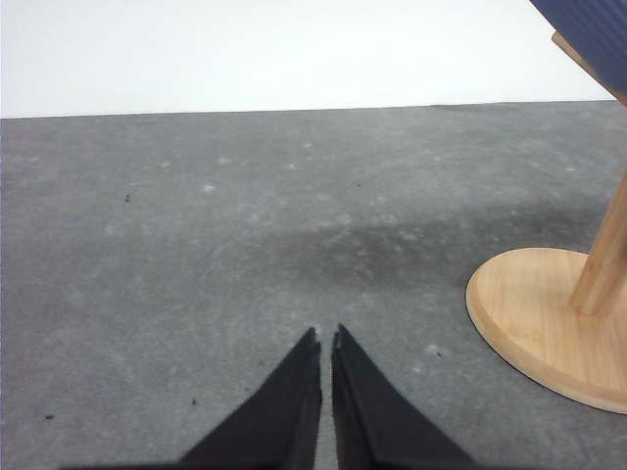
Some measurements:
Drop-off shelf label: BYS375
Let me know the depth of the point at 593,29.
214 mm.
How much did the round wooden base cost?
The photo can't show its price.
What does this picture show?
It shows a mostly empty dark grey surface in front of a white background, with a round wooden base and post on the right, part of something blue above it, and dark gripper fingers at the bottom.
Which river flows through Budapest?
The Danube
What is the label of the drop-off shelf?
BYS375
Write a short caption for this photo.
A round wooden base with a post stands at the edge of a bare grey surface.
